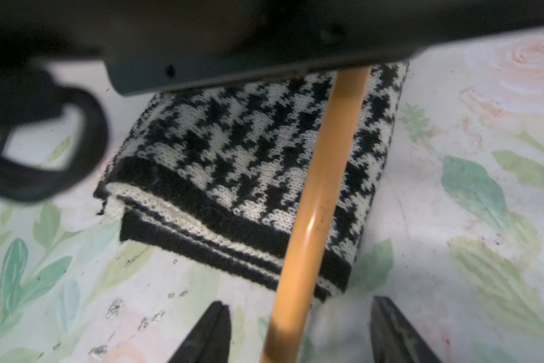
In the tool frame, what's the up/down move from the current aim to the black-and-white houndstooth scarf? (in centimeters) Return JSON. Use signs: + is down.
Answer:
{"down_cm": -1.4}
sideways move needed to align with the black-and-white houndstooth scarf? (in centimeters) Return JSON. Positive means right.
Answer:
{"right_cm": -4.5}
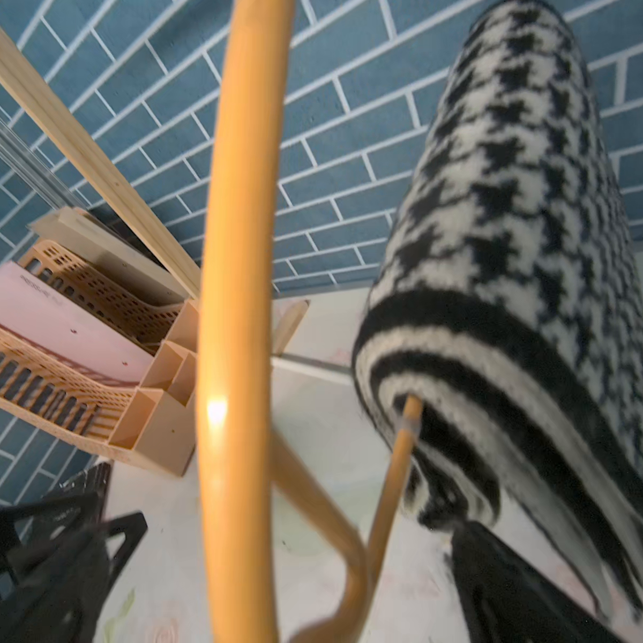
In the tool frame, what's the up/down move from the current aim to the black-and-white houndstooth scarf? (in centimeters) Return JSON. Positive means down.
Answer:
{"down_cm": -5.9}
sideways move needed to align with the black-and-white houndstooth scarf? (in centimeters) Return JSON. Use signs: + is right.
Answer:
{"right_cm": 7.3}
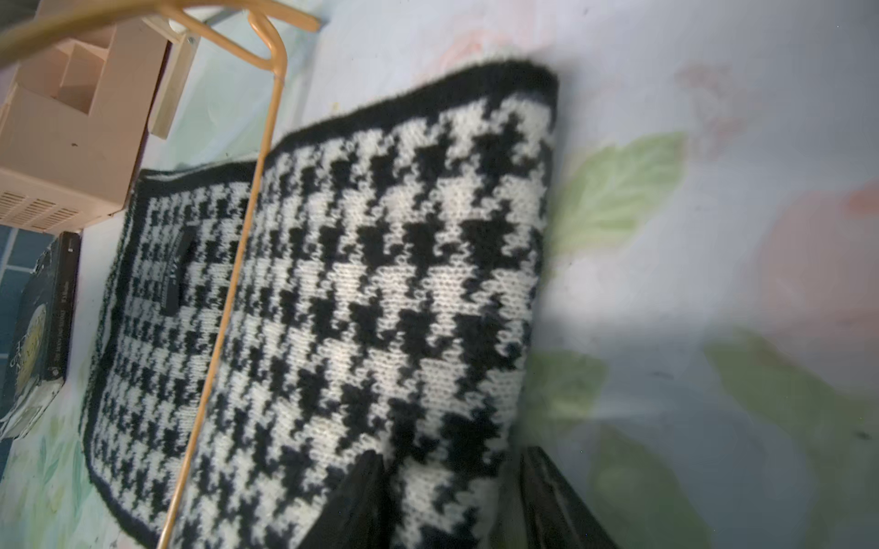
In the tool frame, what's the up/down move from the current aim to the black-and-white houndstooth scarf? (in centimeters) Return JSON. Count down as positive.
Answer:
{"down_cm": -2.3}
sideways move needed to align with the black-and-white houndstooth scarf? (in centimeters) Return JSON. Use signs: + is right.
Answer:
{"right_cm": -2.4}
